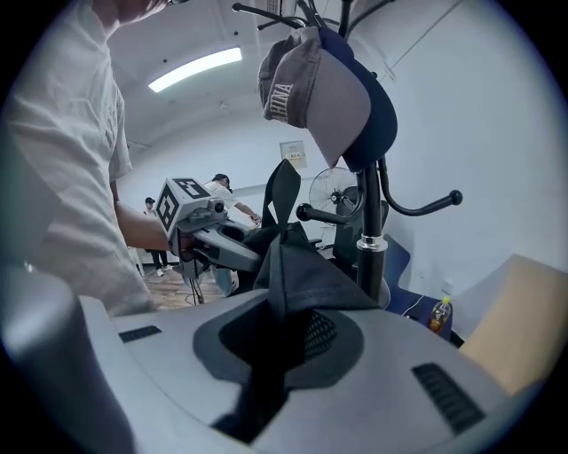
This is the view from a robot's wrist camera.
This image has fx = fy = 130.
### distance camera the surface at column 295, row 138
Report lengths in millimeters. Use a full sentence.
Seen from the camera, the surface at column 295, row 138 lies at a depth of 2295 millimeters.

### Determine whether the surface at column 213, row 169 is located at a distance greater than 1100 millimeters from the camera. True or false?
true

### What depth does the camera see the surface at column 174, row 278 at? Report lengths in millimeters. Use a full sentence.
The depth of the surface at column 174, row 278 is 2171 millimeters.

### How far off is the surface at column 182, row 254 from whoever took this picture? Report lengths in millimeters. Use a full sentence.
The range from the camera to the surface at column 182, row 254 is 168 millimeters.

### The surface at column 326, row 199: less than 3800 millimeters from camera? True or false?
true

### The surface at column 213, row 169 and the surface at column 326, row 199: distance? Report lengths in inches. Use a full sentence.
The direct distance between the surface at column 213, row 169 and the surface at column 326, row 199 works out to 85.4 inches.

